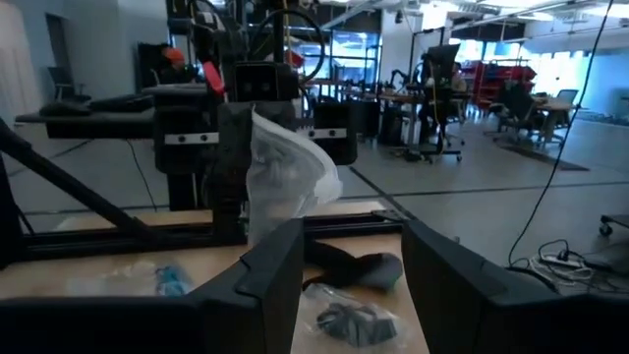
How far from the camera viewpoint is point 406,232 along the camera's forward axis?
0.097 m

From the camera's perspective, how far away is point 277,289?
7.2 centimetres

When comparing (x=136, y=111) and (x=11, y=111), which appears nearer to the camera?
(x=136, y=111)

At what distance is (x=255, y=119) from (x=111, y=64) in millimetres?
5340

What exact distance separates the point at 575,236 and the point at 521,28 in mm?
4005

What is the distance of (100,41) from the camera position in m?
4.382

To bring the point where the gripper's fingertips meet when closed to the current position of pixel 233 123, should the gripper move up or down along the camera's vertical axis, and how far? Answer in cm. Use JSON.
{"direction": "up", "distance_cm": 6.6}

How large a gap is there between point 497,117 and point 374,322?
18.588ft

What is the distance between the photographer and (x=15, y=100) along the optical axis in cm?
377.3

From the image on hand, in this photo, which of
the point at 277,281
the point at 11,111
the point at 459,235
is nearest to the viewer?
the point at 277,281

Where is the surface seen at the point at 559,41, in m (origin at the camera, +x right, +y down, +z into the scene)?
(3.524, -1.980, 4.603)

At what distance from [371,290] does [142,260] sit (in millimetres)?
396

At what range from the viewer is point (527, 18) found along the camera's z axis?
4.751m

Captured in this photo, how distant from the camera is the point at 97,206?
0.541 m

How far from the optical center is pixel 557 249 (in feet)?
6.605

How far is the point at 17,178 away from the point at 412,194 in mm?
3685

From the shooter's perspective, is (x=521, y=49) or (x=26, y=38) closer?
(x=26, y=38)

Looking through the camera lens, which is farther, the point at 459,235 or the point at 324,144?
the point at 459,235

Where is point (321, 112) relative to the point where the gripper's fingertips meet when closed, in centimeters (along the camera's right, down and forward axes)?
(-0.6, -8.3, 20.8)

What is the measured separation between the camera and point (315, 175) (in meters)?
0.227

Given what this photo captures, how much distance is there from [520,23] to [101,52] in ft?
20.205

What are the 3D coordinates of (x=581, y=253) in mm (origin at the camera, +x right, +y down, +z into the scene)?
(1669, 476, 2001)

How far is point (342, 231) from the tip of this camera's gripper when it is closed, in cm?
56.4

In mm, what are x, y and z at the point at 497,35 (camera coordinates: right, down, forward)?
(2837, -2234, 4984)

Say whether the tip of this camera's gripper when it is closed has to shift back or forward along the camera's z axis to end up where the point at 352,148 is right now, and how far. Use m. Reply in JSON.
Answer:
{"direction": "forward", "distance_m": 0.209}

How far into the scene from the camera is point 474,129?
5.382m

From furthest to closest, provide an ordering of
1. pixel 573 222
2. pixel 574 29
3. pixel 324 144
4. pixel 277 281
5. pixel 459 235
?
pixel 574 29
pixel 573 222
pixel 459 235
pixel 324 144
pixel 277 281
